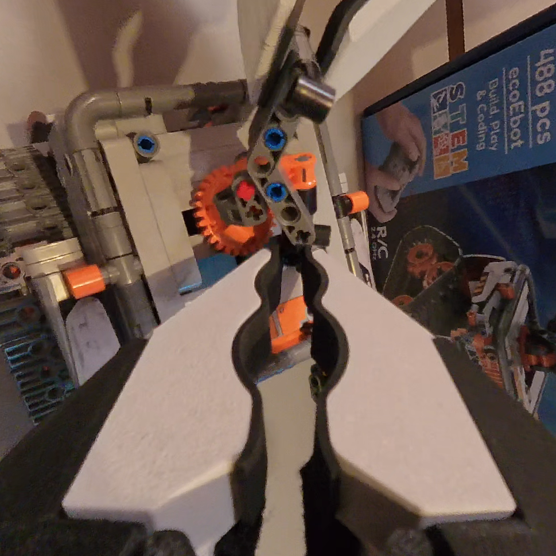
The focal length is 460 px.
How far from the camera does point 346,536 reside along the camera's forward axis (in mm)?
283

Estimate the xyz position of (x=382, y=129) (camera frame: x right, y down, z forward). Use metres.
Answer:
(0.069, -0.095, 0.303)

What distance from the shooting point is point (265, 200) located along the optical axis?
0.433 ft

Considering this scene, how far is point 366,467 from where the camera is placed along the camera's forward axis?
0.222 feet

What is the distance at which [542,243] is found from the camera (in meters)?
0.210

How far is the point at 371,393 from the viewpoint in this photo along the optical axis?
0.264 ft

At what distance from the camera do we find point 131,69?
0.247 m

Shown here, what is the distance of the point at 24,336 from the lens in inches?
6.17

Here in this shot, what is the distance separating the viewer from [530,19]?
0.688ft

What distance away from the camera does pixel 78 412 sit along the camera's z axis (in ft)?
0.255
